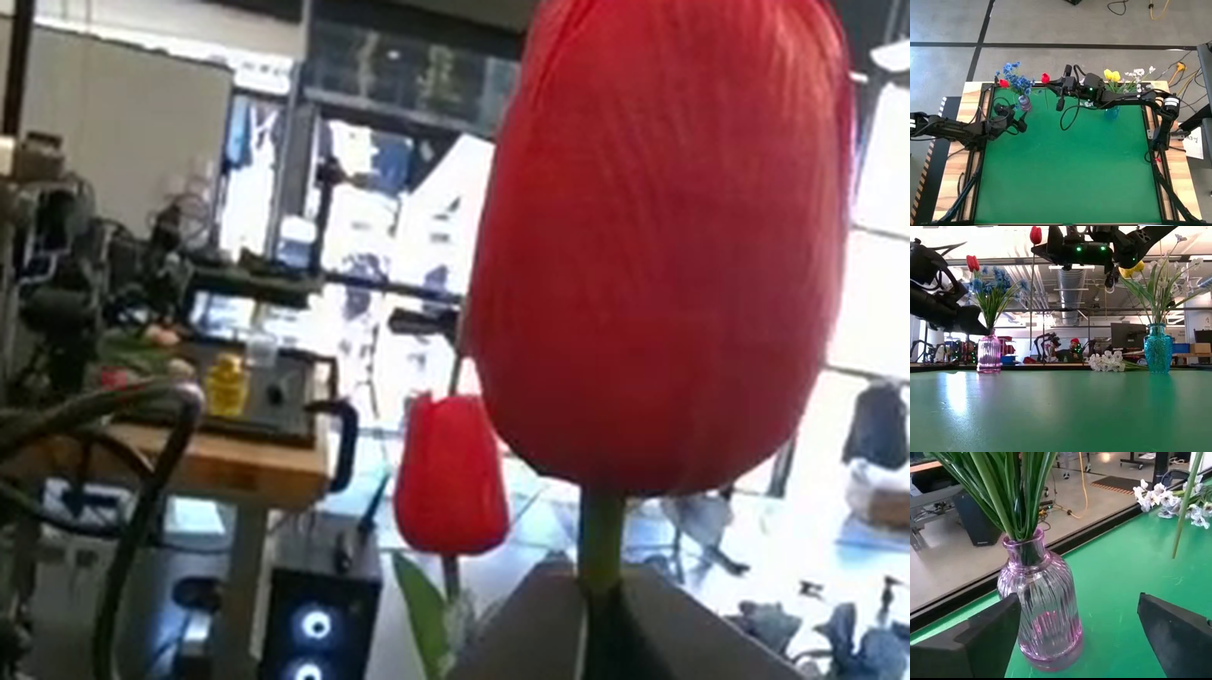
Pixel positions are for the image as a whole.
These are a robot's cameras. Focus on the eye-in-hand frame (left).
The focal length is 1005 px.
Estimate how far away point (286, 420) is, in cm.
165.1
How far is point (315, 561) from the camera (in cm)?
204.6
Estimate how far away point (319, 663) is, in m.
1.965
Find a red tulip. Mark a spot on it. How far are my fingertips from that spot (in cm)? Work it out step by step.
Where the fingertips would meet: at (615, 612), depth ≈ 10.9 cm
Red tulip: at (667, 220), depth ≈ 9.1 cm
Ahead = object depth - fingertip depth = 9.1 - 10.9 = -1.8 cm
Right of the fingertips ≈ 0.3 cm
Down from the fingertips ≈ -3.9 cm
Straight-line distance = sqrt(ahead^2 + right^2 + down^2) = sqrt((-1.8)^2 + 0.3^2 + (-3.9)^2) = 4.3 cm
